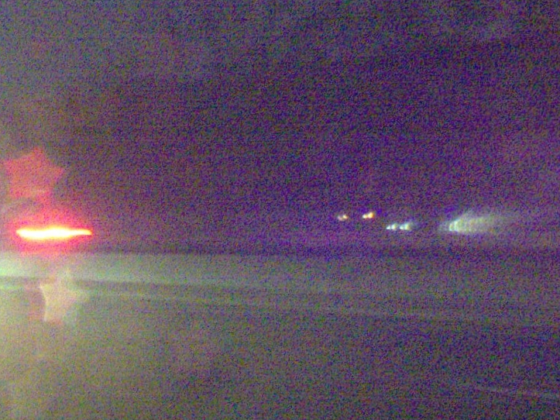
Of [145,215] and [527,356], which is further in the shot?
[145,215]

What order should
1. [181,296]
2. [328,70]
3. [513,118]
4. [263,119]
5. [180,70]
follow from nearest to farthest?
[181,296], [513,118], [263,119], [328,70], [180,70]

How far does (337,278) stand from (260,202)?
32163 mm

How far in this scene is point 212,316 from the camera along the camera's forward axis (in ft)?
42.8

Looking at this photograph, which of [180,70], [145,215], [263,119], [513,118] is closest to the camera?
[513,118]

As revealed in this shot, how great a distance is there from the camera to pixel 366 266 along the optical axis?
13.7 meters

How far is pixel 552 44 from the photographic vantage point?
143 feet

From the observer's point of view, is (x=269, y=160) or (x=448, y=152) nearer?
(x=448, y=152)

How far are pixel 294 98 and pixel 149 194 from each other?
10867 millimetres

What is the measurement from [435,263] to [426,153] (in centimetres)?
3305

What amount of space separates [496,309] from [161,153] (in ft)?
141

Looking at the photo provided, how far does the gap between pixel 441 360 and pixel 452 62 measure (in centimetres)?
4054

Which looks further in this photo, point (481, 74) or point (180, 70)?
point (180, 70)

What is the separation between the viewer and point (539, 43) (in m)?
43.9

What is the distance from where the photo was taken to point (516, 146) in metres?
40.4

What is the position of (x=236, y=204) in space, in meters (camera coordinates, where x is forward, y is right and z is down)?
(46.44, -2.61, -0.29)

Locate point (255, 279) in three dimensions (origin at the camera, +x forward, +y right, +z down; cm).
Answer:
(1475, -49, 126)

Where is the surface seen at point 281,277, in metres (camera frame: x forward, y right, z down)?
(14.48, -0.01, 1.19)

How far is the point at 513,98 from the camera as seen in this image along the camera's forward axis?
43.7 metres

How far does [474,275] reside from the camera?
12.9m

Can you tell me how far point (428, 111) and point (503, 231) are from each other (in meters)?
8.89

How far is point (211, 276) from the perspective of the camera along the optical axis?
15.2m

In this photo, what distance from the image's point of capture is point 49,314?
13.1 meters
